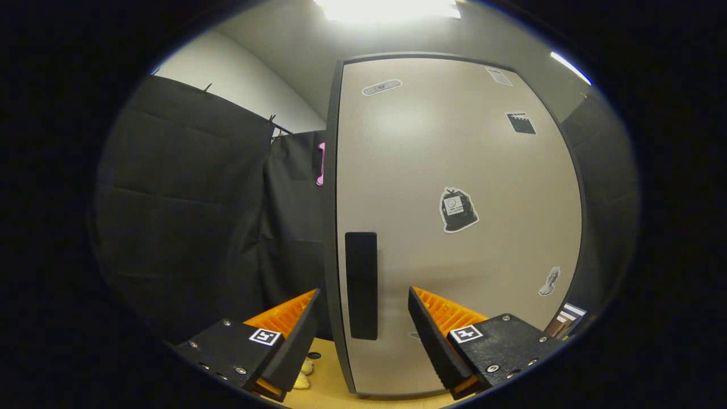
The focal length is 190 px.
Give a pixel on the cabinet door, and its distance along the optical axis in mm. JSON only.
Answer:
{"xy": [455, 227], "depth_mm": 180}

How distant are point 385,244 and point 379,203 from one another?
0.165ft

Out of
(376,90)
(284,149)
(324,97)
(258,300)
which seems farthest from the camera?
(324,97)

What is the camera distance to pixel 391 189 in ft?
0.65

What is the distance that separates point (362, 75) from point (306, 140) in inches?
52.31

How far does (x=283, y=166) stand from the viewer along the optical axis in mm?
1300

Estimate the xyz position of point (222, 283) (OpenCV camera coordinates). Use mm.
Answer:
(-801, 453, 709)

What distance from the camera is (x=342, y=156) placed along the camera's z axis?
0.21 metres

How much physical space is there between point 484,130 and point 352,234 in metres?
0.21

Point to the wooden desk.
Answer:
(323, 387)

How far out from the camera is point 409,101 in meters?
0.20

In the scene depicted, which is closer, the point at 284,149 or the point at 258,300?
the point at 258,300

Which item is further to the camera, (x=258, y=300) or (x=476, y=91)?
(x=258, y=300)

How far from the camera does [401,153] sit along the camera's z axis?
0.20m

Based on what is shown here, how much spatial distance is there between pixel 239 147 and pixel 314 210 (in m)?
0.74

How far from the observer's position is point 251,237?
0.97 meters

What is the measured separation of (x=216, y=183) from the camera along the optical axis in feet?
2.60

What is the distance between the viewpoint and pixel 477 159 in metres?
0.18

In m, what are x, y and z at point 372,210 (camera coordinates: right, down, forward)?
(0.004, -0.002, 0.199)
